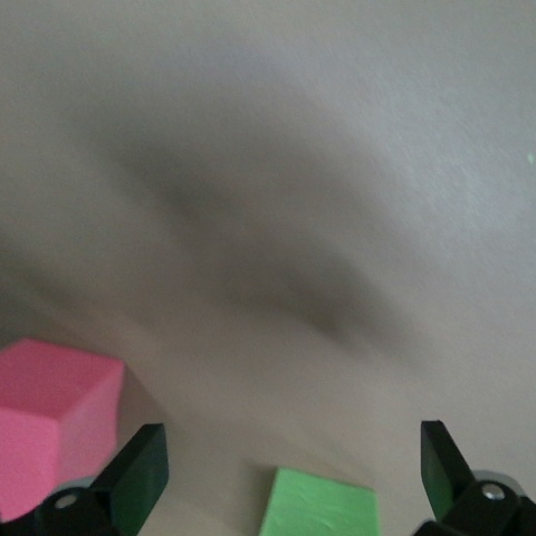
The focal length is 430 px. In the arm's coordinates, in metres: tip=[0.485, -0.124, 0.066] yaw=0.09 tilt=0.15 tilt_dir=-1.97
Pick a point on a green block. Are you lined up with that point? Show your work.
Green block: pixel (309, 505)
Spot straight below the gripper: (311, 348)
Gap right in the picture ≈ 0.000 m
Gap up in the picture ≈ -0.081 m
Picture right, in the arm's axes = (cos(yaw), sin(yaw)) = (cos(0.09), sin(0.09)) = (0.996, 0.090)
Picture up, in the arm's axes = (-sin(yaw), cos(yaw)) = (-0.090, 0.996)
Move = gap right × picture right + gap up × picture up = 0.000 × (0.996, 0.090) + (-0.081) × (-0.090, 0.996) = (0.007, -0.081) m
New position = tip + move = (0.485, -0.124) + (0.007, -0.081) = (0.492, -0.205) m
Distance to move = √(0.007² + (-0.081)²) = 0.081 m
Lined up (within 0.02 m)? 0.081 ≥ 0.02, so no
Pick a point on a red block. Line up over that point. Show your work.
Red block: pixel (41, 401)
Spot straight below the gripper: (311, 348)
Gap right in the picture ≈ -0.120 m
Gap up in the picture ≈ -0.008 m
Picture right, in the arm's axes = (cos(yaw), sin(yaw)) = (cos(0.09), sin(0.09)) = (0.996, 0.090)
Picture up, in the arm's axes = (-sin(yaw), cos(yaw)) = (-0.090, 0.996)
Move = gap right × picture right + gap up × picture up = -0.120 × (0.996, 0.090) + (-0.008) × (-0.090, 0.996) = (-0.119, -0.019) m
New position = tip + move = (0.485, -0.124) + (-0.119, -0.019) = (0.366, -0.143) m
Distance to move = √((-0.119)² + (-0.019)²) = 0.121 m
Lined up before the move (within 0.02 m)? 0.121 ≥ 0.02, so no
